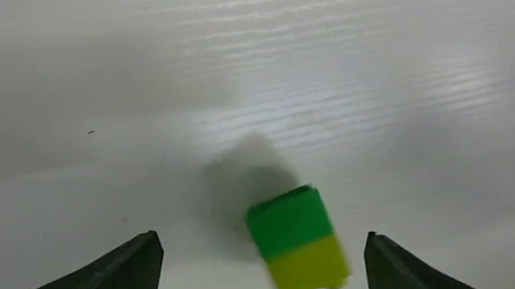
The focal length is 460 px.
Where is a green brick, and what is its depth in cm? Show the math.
Location: (292, 219)
Edge pixels: (252, 236), (323, 207)
Size in the image = sqrt((323 - 252)^2 + (236 - 207)^2) = 77 px
True size ≈ 3.3 cm
Depth = focal length * true size / size in the image = 460 * 3.3 / 77 = 19.7 cm
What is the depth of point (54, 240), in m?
0.179
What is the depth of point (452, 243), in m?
0.290
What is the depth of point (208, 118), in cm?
18.2
